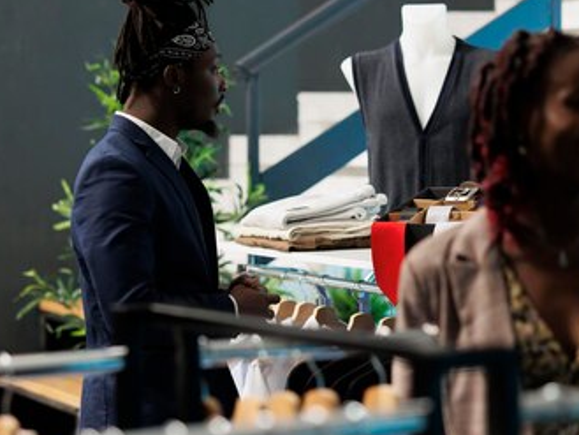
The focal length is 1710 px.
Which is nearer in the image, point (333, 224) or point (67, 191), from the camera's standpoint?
point (333, 224)

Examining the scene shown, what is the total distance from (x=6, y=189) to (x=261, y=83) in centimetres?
134

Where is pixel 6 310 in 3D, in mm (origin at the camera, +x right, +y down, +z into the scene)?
(-1268, 418, 7622)

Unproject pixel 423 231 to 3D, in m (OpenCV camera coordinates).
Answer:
(0.28, 0.03, 3.64)

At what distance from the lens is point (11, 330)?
7.63 metres

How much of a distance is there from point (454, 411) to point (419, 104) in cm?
296

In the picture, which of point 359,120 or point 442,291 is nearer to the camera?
point 442,291

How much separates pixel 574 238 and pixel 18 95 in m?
5.63

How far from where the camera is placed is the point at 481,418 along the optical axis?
7.20ft

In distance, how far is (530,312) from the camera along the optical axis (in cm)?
218

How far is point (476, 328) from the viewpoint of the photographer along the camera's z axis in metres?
2.19

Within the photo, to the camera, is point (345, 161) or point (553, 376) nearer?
point (553, 376)

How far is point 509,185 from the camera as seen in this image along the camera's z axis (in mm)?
2186

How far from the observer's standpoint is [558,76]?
2135 millimetres

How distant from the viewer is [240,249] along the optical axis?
438 centimetres

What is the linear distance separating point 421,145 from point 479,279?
2.78m

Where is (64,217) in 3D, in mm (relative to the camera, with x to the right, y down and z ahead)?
(-1022, 0, 7743)

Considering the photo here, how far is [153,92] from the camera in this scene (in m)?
3.25

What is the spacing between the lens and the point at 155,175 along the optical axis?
10.2ft

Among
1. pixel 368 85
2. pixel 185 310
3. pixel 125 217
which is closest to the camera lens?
pixel 185 310

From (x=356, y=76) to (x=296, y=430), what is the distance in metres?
3.70

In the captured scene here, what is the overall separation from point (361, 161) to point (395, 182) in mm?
2680

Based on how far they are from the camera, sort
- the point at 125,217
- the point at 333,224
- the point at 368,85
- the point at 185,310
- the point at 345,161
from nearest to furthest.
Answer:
the point at 185,310 < the point at 125,217 < the point at 333,224 < the point at 368,85 < the point at 345,161
